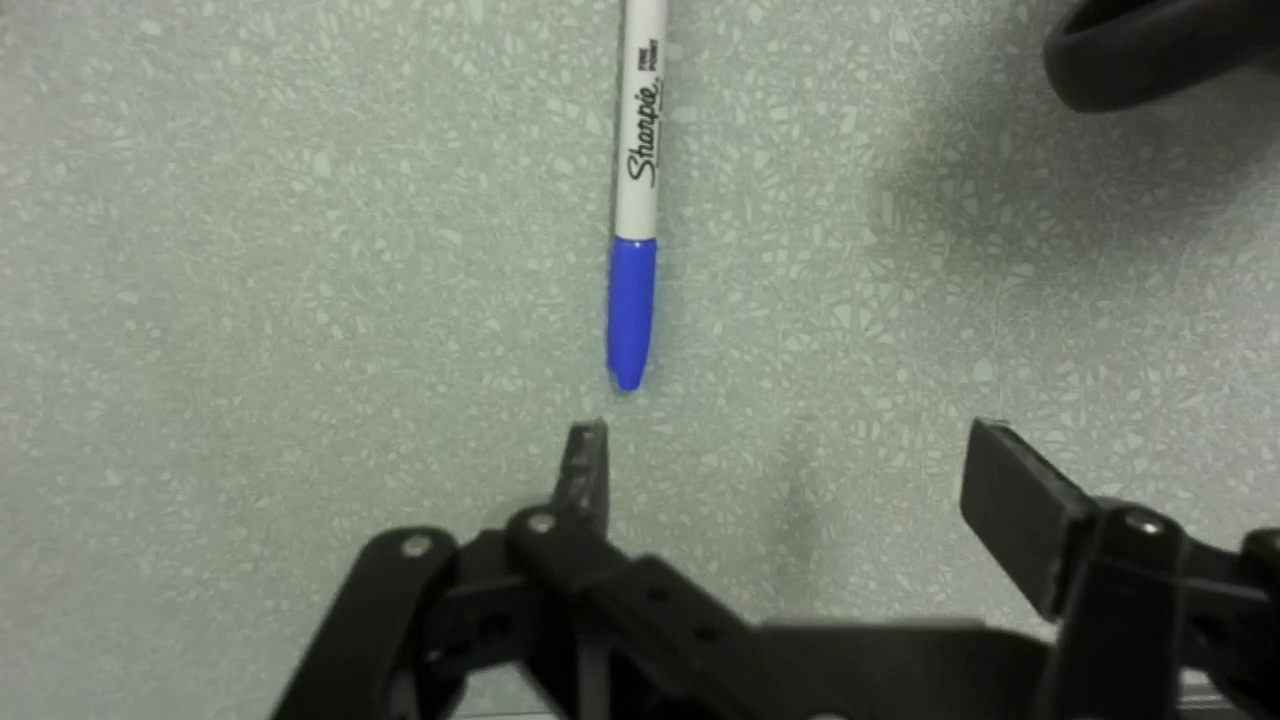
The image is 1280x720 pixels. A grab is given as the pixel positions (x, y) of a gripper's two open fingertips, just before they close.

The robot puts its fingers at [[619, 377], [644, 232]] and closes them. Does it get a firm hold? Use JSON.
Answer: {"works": false, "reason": "too_narrow"}

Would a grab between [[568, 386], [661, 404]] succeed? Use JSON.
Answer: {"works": false, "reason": "slips"}

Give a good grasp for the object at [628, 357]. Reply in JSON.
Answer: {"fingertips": [[576, 280], [690, 294]]}

